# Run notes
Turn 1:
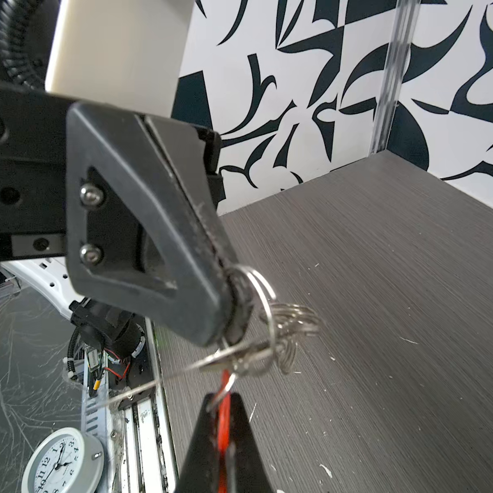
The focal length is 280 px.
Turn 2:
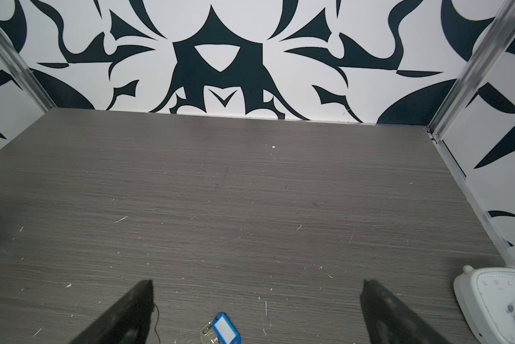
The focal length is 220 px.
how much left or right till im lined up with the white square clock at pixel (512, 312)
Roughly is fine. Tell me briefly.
Should be 0.33 meters to the right.
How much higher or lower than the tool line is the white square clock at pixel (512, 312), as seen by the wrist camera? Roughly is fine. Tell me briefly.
About 0.19 meters down.
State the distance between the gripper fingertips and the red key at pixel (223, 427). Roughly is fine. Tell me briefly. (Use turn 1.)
Approximately 0.02 meters.
